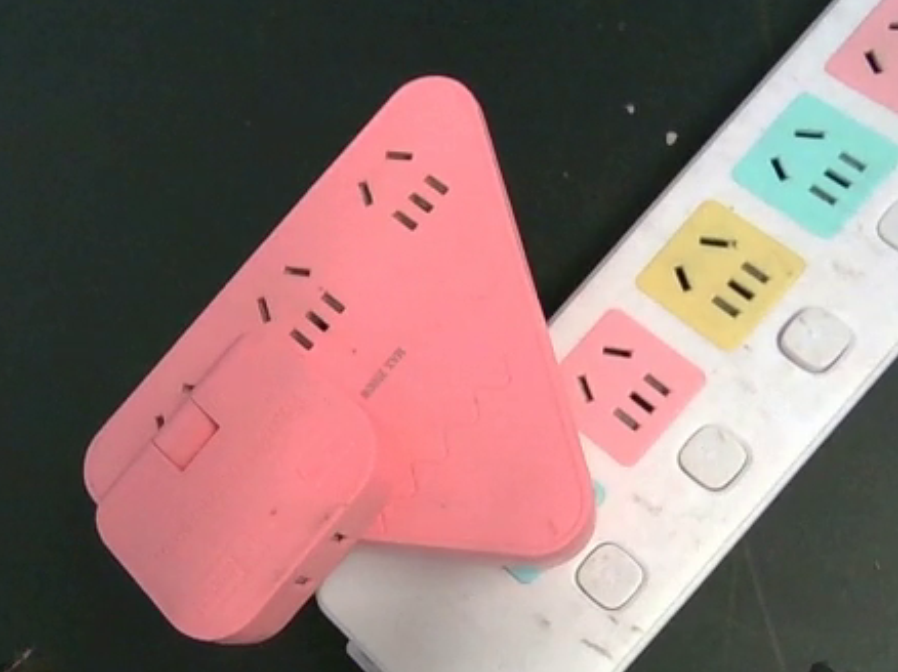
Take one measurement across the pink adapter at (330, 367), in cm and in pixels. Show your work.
Actual span ≈ 12.3 cm
Endpoints: (96, 438), (537, 305)
Apparent span = √((537 - 96)² + (438 - 305)²) = 461 px
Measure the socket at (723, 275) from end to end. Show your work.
Actual span ≈ 3.3 cm
Endpoints: (673, 238), (770, 310)
Apparent span = √((770 - 673)² + (310 - 238)²) = 121 px
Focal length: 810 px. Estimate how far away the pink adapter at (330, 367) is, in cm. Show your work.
Depth = focal length × actual span / apparent span = 810 × 12.3 / 461 = 21.6 cm
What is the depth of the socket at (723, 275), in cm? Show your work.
Depth = focal length × actual span / apparent span = 810 × 3.3 / 121 = 22.1 cm
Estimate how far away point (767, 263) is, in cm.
22.1
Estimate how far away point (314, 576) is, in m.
0.183
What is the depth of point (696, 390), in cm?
21.8
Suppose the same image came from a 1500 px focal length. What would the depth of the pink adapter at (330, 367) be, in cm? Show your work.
Depth = focal length × actual span / apparent span = 1500 × 12.3 / 461 = 40.0 cm
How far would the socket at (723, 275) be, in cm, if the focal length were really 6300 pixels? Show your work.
Depth = focal length × actual span / apparent span = 6300 × 3.3 / 121 = 171.8 cm
